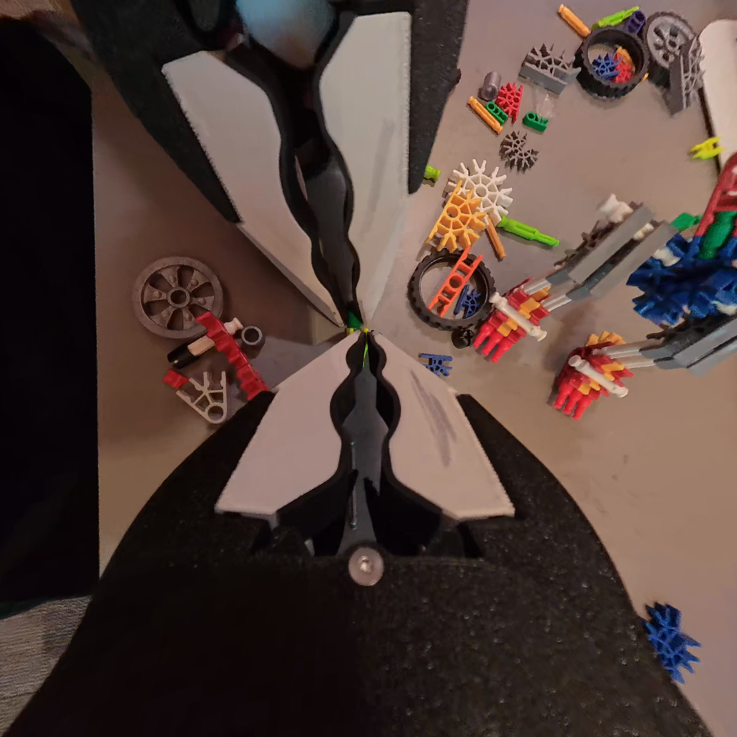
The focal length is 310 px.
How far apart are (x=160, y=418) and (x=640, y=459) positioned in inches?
10.04

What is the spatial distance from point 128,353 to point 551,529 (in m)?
0.17

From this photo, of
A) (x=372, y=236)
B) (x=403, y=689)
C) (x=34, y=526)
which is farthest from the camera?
(x=34, y=526)

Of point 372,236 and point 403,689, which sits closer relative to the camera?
point 403,689

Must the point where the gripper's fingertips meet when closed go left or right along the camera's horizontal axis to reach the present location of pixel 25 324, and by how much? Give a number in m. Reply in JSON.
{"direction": "left", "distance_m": 0.140}

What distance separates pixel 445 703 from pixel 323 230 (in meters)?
0.17

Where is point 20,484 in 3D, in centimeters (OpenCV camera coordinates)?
(-14.1, 4.7, 12.6)

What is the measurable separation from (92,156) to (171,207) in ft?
0.14

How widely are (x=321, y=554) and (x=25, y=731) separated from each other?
0.12m

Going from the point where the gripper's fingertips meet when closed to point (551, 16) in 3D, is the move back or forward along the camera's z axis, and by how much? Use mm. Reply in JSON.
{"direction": "forward", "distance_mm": 42}

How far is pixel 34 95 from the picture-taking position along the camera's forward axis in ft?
0.48

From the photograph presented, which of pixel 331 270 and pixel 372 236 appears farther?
pixel 331 270

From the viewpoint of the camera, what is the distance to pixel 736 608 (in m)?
0.18

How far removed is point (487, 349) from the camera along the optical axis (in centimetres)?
16.1

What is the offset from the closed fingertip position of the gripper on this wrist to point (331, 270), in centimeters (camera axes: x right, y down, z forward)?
(-1.9, -3.6, 0.7)

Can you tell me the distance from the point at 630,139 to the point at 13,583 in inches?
16.36

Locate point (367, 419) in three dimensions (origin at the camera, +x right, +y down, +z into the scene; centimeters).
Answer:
(0.0, 2.6, 15.6)

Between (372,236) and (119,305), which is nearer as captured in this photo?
(372,236)

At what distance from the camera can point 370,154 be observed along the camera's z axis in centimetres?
9.4

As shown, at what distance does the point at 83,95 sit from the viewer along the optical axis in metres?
0.15

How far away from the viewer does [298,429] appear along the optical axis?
8.3 centimetres

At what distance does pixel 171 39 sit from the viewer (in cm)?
7.6

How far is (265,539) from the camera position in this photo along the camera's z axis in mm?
60

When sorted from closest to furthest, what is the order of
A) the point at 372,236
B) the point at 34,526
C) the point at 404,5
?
the point at 404,5 → the point at 372,236 → the point at 34,526

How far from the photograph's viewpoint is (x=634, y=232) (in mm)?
105

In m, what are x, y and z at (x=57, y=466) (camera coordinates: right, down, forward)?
(-0.136, 0.043, 0.136)

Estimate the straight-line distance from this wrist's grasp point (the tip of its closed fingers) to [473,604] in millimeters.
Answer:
118
